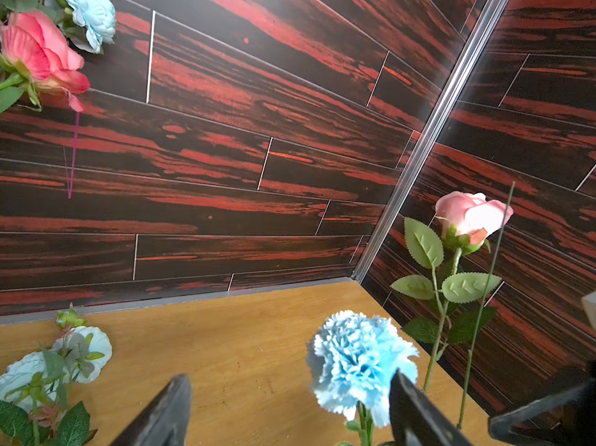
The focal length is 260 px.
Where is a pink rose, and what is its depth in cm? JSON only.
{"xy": [36, 49], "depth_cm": 23.6}
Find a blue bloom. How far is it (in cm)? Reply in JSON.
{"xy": [101, 16], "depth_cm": 28.1}
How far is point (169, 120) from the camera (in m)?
0.42
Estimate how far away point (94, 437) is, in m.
0.36
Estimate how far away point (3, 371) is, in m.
0.39
